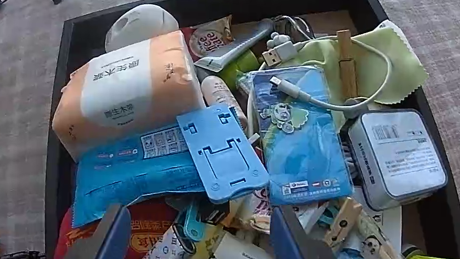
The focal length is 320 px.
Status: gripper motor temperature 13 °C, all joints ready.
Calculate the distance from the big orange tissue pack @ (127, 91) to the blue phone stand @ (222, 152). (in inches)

3.0

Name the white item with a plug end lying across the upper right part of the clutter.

It is a white USB charging cable.

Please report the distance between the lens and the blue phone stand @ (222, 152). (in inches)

7.5

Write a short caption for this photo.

Dark tray crammed with household odds and ends

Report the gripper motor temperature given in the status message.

13 °C

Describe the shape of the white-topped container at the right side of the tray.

It is a box shape with rounded corners.

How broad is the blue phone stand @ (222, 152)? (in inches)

1.4

